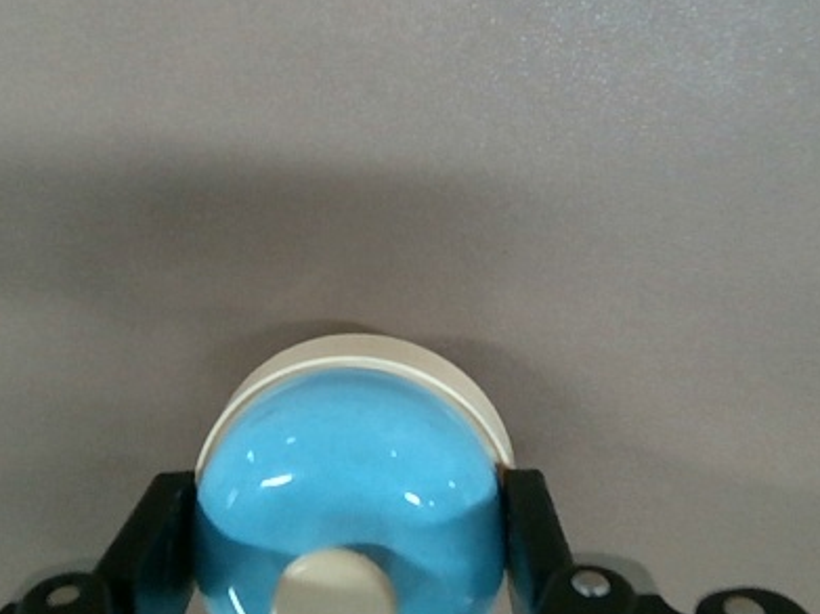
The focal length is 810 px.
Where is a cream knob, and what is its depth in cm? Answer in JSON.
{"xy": [344, 556], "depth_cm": 12.4}
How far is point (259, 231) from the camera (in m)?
0.183
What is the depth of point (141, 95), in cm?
18.0
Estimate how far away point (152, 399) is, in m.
0.189
